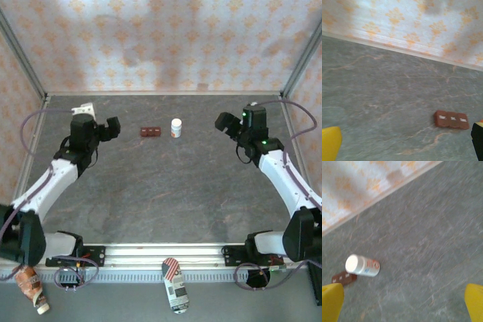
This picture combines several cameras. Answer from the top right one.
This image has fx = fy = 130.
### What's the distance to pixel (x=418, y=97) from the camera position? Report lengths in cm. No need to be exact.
Maybe 37 centimetres.

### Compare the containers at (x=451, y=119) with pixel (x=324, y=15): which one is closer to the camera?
Pretty sure it's the containers at (x=451, y=119).

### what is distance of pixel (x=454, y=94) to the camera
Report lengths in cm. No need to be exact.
41 centimetres, roughly.

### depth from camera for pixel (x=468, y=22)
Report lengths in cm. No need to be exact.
Somewhere near 41 centimetres.

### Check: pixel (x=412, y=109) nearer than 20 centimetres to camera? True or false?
False.

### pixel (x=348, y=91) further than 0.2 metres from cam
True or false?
True.

